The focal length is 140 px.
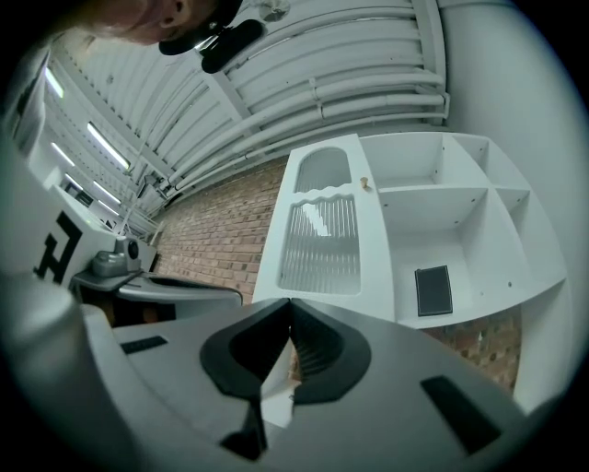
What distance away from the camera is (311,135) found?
3.436 ft

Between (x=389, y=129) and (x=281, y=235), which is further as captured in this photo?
(x=389, y=129)

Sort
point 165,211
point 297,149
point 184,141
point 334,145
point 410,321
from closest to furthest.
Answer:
point 410,321 < point 334,145 < point 297,149 < point 184,141 < point 165,211

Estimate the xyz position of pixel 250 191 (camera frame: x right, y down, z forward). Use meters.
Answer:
(-0.391, -0.369, 1.183)

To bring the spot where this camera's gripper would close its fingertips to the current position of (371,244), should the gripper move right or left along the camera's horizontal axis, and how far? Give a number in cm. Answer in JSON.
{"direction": "right", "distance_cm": 16.4}

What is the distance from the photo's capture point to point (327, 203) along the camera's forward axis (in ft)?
1.219

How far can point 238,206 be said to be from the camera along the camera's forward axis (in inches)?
44.47

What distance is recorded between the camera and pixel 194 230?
1284mm

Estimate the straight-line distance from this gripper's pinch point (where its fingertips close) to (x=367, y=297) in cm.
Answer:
19.0

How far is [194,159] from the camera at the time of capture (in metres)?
1.342

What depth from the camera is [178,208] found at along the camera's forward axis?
2.006 meters

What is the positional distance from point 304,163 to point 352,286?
1.520 ft

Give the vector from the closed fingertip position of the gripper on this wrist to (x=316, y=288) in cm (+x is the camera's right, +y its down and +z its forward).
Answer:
(5.2, 6.3, 17.1)

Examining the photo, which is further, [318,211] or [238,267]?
[238,267]

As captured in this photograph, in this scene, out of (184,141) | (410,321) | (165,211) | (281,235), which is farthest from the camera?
(165,211)

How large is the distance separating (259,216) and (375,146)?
79.4 cm

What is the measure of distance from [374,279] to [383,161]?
0.581 metres

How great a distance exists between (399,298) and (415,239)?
0.234 metres

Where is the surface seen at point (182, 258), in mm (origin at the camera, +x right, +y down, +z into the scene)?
(-1097, 254, 1139)

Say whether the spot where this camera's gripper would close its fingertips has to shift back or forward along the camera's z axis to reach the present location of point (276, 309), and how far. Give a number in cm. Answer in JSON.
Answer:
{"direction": "back", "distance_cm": 2.0}

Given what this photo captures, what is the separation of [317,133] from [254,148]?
665 mm

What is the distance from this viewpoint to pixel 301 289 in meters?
0.287

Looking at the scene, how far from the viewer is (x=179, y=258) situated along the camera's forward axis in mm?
1175

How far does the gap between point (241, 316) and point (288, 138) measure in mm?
1358

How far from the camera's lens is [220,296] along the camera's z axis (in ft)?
0.340

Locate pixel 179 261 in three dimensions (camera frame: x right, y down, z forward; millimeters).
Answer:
(-1163, 288, 1151)

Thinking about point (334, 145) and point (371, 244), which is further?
point (334, 145)
